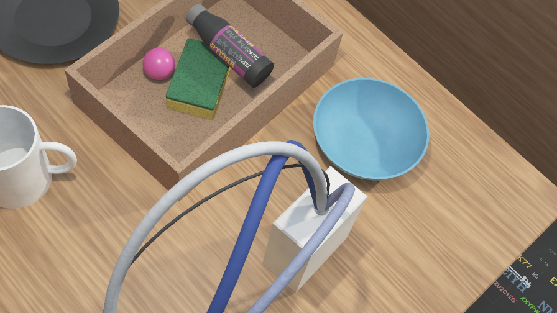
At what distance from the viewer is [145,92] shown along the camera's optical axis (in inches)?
37.66

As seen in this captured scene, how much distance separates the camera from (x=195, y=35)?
3.318 feet

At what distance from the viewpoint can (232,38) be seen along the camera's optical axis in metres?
0.927

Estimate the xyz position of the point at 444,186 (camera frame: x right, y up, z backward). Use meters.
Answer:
(0.219, -0.040, -0.941)

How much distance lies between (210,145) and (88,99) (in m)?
0.168

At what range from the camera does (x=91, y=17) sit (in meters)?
1.005

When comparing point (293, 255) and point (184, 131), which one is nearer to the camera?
point (293, 255)

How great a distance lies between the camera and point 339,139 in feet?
3.128

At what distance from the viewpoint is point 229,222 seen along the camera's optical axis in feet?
2.899

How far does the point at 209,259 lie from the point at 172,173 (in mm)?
113

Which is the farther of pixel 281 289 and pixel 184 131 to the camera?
pixel 184 131

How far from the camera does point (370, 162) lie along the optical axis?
3.090 feet

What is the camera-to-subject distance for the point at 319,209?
75.6 cm

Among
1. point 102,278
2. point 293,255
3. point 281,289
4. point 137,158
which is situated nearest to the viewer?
point 281,289

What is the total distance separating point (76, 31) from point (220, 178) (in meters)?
0.298

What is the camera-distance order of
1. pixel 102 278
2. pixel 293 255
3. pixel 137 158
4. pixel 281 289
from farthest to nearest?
pixel 137 158, pixel 102 278, pixel 293 255, pixel 281 289

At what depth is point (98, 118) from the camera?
907 millimetres

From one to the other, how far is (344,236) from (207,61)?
299mm

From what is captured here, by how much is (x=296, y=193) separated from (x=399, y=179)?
14.0 cm

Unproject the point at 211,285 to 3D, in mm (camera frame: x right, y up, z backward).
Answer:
(-79, -152, -843)

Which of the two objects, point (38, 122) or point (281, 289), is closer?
point (281, 289)

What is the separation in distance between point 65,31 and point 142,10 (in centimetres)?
11.1

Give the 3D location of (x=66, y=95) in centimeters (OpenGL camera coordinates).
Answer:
(-28.0, 8.0, -94.4)
